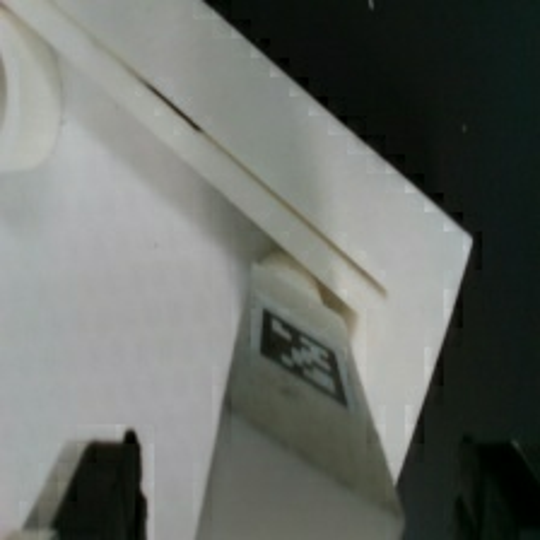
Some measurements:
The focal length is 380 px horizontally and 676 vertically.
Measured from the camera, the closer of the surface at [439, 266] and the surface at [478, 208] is the surface at [439, 266].
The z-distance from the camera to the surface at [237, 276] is 0.150 meters.
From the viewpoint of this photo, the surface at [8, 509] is 0.164 meters away.
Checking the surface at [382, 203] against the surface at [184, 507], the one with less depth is the surface at [382, 203].
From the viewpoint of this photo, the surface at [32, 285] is 0.154 meters away.
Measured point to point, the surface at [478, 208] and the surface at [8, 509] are 0.207 meters apart.
